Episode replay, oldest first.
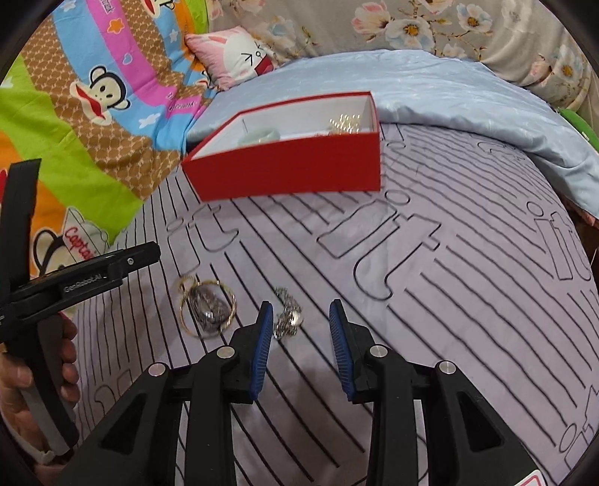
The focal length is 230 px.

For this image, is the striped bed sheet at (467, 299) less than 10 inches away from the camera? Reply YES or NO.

YES

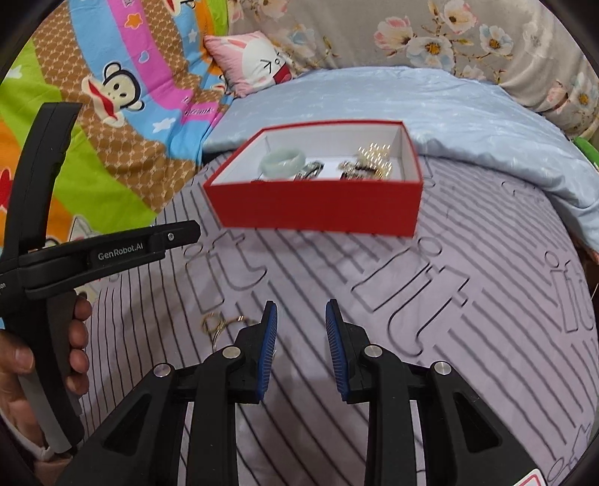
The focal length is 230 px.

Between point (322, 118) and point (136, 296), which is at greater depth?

Point (322, 118)

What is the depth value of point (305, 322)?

About 7.3 inches

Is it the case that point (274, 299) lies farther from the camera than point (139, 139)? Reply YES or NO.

NO

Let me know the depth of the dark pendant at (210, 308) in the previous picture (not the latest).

About 6.8 inches

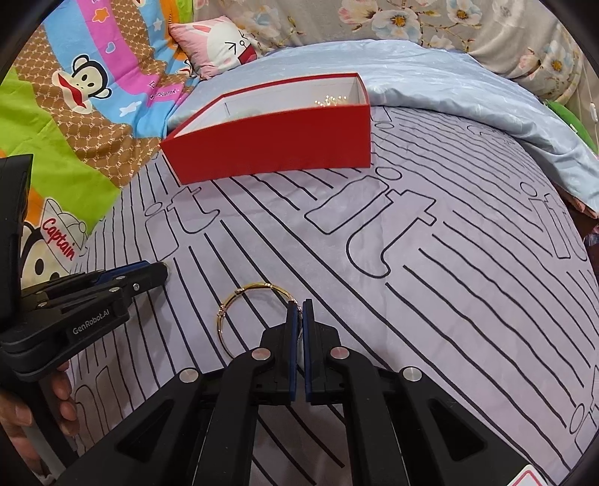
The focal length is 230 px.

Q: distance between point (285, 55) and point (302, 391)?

About 42.1 inches

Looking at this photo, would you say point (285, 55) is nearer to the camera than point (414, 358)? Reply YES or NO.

NO

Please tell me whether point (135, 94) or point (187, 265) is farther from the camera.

Point (135, 94)

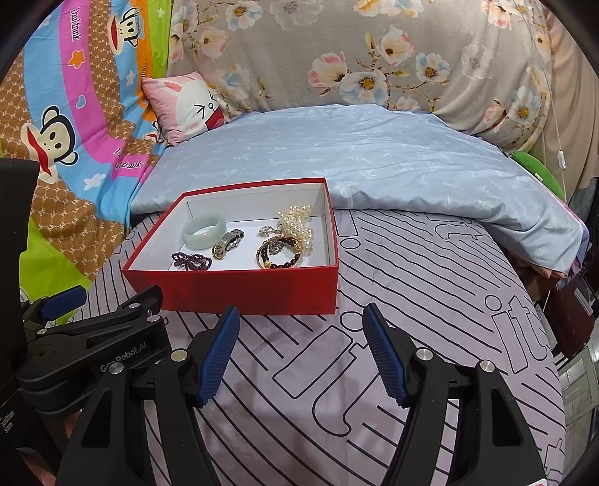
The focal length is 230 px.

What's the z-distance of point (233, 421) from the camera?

About 5.8 inches

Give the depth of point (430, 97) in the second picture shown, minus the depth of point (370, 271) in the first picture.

11.8 inches

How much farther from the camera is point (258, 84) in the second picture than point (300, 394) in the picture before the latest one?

25.6 inches

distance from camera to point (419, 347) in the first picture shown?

About 5.0 inches

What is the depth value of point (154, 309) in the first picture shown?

About 7.7 inches

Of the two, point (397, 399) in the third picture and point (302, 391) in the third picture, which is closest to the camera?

Point (397, 399) in the third picture

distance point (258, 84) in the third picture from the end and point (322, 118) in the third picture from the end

About 23.5 inches

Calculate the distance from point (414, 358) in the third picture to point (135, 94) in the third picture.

About 30.4 inches

